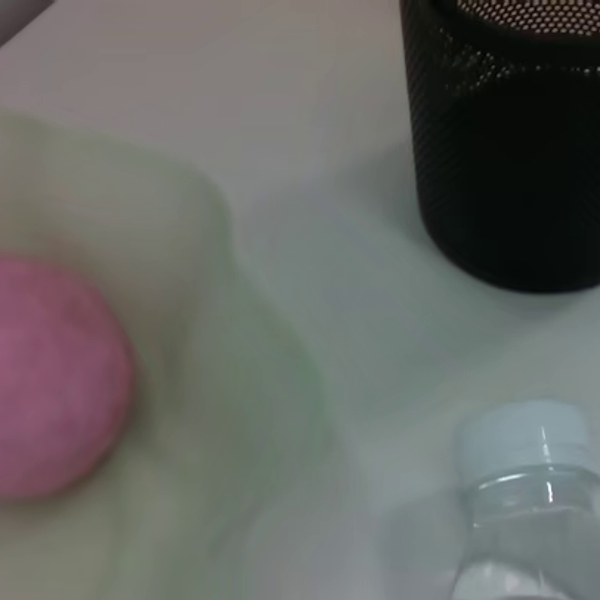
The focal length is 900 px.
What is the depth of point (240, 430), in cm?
25.3
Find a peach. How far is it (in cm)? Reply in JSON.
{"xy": [6, 377], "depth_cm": 22.2}
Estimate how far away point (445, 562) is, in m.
0.243
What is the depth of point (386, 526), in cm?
24.9
